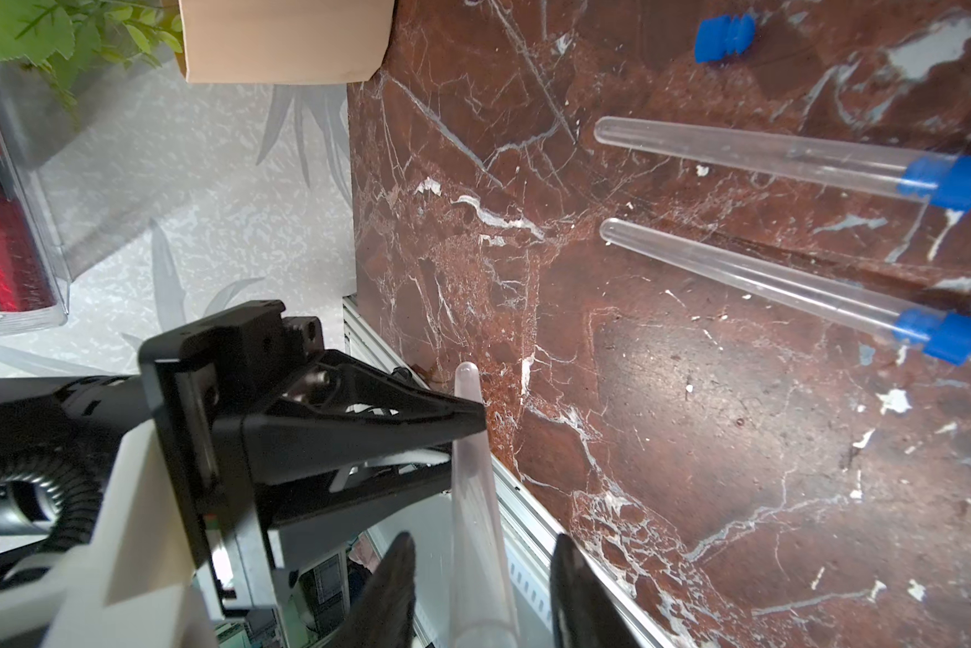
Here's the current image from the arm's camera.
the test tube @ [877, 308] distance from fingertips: 7.2 in
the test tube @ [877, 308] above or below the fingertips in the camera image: above
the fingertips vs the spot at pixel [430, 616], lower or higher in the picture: higher
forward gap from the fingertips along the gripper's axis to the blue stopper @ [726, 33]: 5.7 in
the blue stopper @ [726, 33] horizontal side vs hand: right
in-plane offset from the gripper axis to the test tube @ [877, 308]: right: 6.4 in, up: 1.1 in
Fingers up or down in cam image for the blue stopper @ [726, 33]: up
